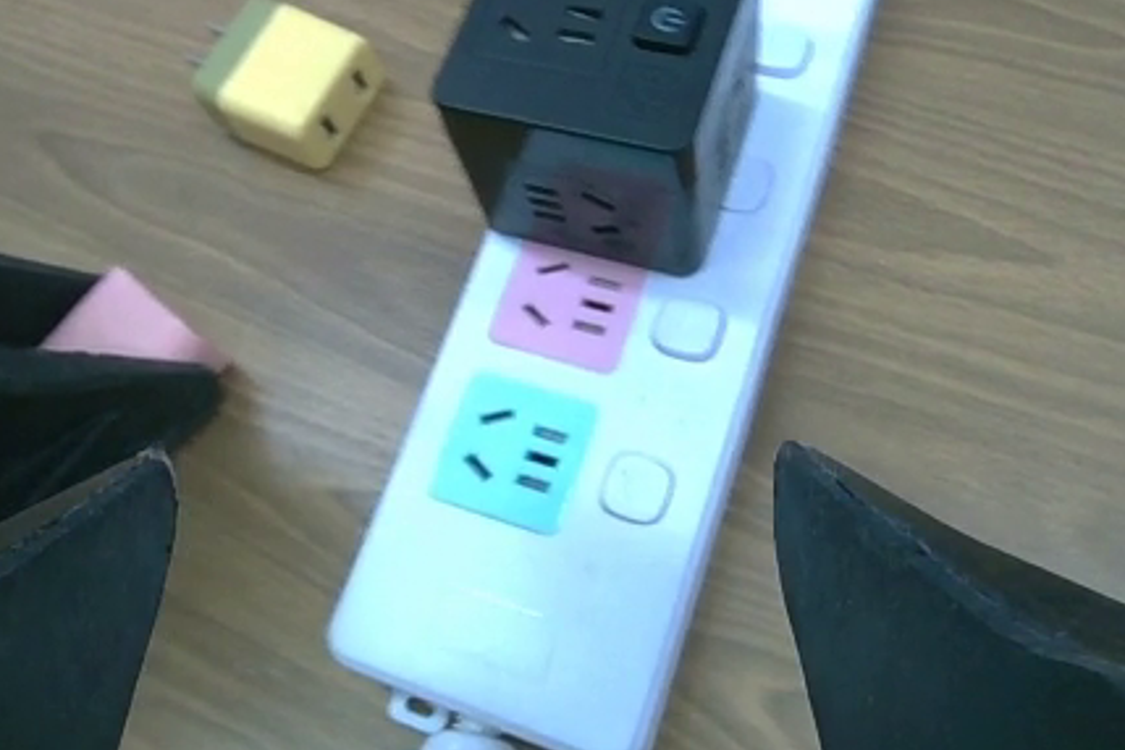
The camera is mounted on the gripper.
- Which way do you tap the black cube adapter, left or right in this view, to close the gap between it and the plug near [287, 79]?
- Left
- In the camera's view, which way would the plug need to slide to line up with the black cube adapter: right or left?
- Right
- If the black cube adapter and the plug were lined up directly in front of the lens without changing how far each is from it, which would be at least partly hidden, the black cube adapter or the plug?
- The plug
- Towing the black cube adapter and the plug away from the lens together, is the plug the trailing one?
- No
